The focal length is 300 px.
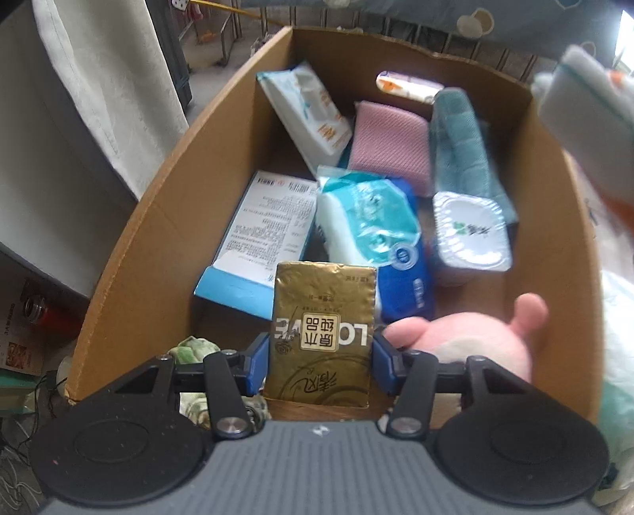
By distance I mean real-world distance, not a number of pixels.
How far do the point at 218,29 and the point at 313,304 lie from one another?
5.347ft

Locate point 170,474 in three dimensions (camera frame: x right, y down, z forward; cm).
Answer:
(-2.9, 3.9, 4.1)

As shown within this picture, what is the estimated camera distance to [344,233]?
21.0cm

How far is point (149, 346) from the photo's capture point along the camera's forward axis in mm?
169

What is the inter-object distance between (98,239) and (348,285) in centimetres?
69.3

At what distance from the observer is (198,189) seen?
19.0 cm

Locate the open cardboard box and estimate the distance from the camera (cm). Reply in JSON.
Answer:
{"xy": [186, 206], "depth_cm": 18.2}

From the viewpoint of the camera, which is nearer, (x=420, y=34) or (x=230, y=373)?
(x=230, y=373)

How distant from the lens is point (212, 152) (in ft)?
0.63

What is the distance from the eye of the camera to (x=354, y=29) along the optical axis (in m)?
1.01

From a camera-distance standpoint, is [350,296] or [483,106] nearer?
[350,296]

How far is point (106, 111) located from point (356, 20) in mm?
1198

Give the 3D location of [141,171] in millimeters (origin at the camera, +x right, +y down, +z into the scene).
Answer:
(-400, -220, 542)

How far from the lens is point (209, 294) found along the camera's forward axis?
0.21 metres

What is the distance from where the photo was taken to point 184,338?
212 mm

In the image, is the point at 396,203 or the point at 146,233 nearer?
the point at 146,233

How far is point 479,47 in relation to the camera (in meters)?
0.94

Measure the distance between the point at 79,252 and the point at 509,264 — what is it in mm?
745
